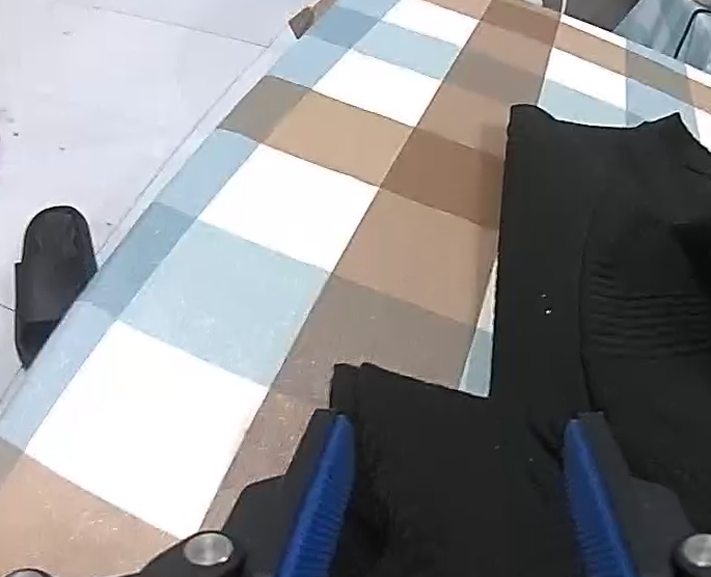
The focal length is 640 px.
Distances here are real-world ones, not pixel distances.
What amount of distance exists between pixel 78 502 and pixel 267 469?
7.4 centimetres

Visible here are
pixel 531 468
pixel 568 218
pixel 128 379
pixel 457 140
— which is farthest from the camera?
pixel 457 140

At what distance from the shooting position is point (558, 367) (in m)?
0.249

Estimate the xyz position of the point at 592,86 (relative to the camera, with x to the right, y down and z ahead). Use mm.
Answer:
(190, -166, 483)

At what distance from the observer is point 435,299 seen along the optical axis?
0.307 meters

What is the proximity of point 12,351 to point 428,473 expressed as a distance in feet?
2.738

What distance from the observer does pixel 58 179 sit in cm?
110.0

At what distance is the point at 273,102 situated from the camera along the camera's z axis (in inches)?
15.70

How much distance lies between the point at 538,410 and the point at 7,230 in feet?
3.354

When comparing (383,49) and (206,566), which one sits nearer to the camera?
(206,566)

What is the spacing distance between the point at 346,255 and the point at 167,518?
0.156 meters

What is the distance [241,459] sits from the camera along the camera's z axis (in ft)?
0.778

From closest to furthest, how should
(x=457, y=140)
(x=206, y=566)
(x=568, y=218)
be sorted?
(x=206, y=566) → (x=568, y=218) → (x=457, y=140)

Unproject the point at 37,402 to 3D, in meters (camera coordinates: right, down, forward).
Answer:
(-0.129, 0.045, 0.235)

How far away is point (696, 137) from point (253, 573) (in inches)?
19.32

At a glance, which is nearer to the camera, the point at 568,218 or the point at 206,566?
the point at 206,566

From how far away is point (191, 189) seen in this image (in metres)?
0.332

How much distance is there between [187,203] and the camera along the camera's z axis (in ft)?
1.062

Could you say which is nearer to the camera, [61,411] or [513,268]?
[61,411]

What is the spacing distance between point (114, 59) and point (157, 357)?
1357mm

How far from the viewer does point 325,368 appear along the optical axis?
272 millimetres

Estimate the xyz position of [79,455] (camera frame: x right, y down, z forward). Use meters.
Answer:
(-0.107, 0.063, 0.225)

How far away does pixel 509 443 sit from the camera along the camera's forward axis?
217 mm
